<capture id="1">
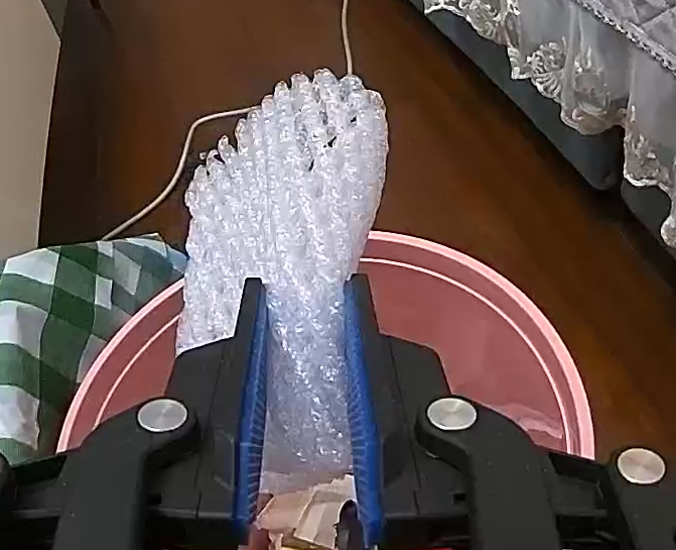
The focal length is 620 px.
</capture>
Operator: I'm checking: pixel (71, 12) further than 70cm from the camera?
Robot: Yep.
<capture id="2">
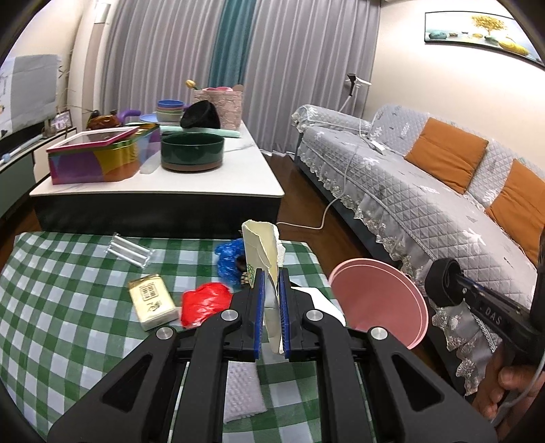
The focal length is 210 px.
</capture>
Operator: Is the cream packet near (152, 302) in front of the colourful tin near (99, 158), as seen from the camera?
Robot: Yep.
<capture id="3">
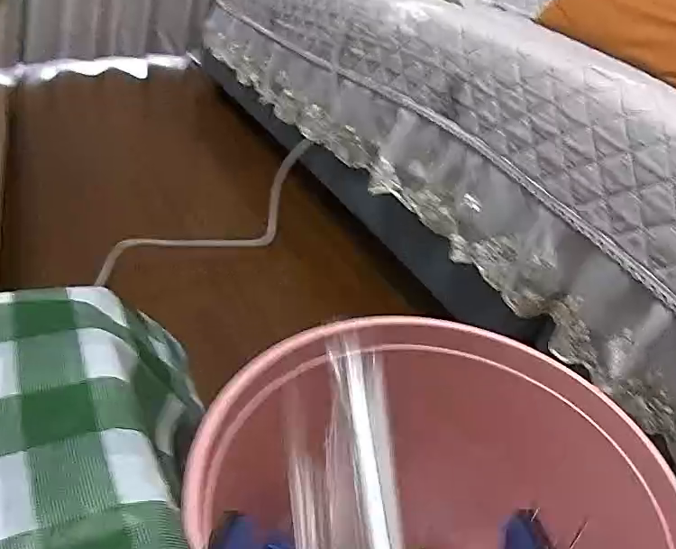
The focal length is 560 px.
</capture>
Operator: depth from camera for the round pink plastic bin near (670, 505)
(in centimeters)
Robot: Roughly 23.6cm.
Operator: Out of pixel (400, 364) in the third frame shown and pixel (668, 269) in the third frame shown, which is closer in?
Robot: Pixel (400, 364) in the third frame shown.
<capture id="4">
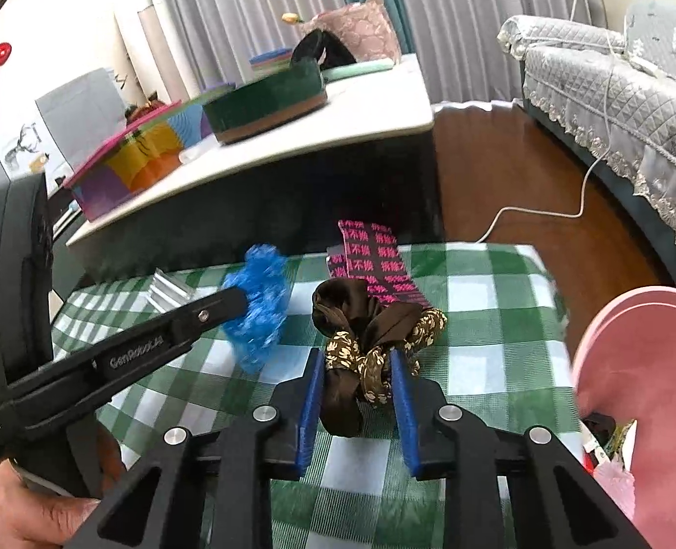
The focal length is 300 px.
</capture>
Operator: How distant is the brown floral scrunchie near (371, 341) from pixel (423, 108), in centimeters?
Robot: Roughly 17.9cm.
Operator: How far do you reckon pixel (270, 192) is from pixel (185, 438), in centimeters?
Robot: Roughly 19.8cm.
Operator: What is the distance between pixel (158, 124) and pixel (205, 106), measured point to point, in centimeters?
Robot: Roughly 6.9cm.
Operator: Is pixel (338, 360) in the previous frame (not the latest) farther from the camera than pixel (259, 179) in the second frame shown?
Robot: Nope.
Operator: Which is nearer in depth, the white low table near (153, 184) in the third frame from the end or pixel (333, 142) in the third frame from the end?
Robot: The white low table near (153, 184) in the third frame from the end.
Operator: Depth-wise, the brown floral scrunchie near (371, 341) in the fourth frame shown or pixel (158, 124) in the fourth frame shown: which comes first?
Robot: The brown floral scrunchie near (371, 341) in the fourth frame shown.
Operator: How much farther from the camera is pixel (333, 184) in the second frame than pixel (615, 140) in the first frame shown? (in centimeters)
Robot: 62.0cm.
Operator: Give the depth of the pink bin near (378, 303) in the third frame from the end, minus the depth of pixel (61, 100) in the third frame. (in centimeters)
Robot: -89.9cm.
